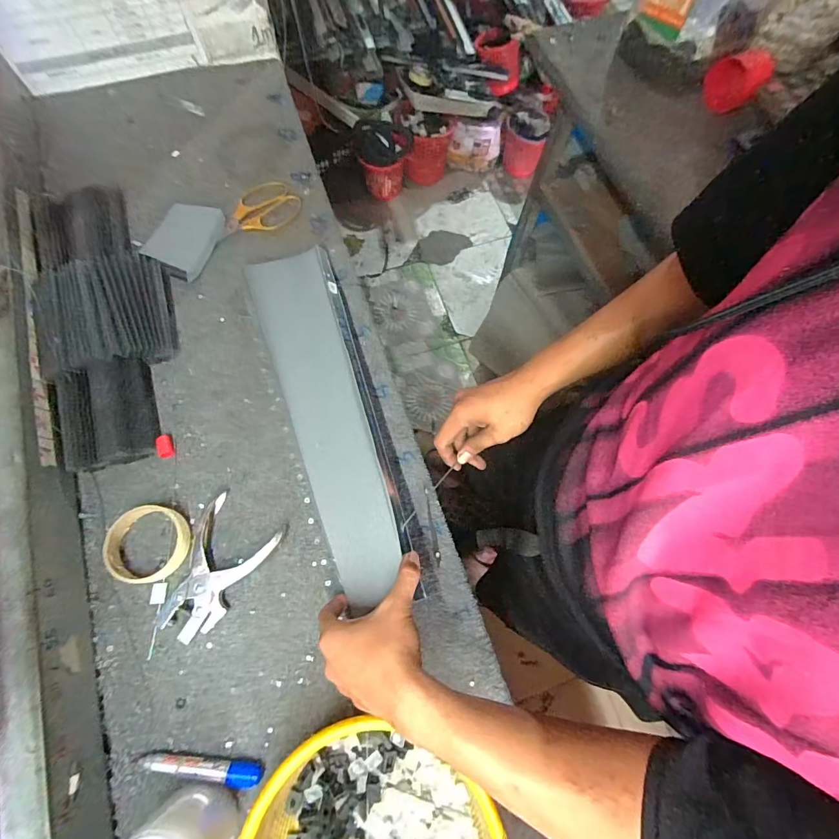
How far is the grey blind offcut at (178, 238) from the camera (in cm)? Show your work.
Opposite edges: (219, 208), (171, 275)
Actual size ≈ 12.3 cm
Apparent size = sqrt((219 - 171)^2 + (275 - 208)^2) = 82 px
Focal length ≈ 420 px
Depth = focal length * actual size / apparent size = 420 * 12.3 / 82 = 63.0 cm
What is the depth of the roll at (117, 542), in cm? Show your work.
Opposite edges: (103, 544), (192, 544)
Actual size ≈ 10.4 cm
Apparent size = 192 - 103 = 89 px
Depth = focal length * actual size / apparent size = 420 * 10.4 / 89 = 49.1 cm
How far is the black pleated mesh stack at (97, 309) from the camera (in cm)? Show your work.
Opposite edges: (35, 325), (173, 304)
Actual size ≈ 18.8 cm
Apparent size = sqrt((173 - 35)^2 + (325 - 304)^2) = 140 px
Depth = focal length * actual size / apparent size = 420 * 18.8 / 140 = 56.4 cm
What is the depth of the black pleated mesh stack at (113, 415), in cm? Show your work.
Opposite edges: (103, 361), (103, 468)
Actual size ≈ 13.3 cm
Apparent size = 468 - 361 = 107 px
Depth = focal length * actual size / apparent size = 420 * 13.3 / 107 = 52.2 cm
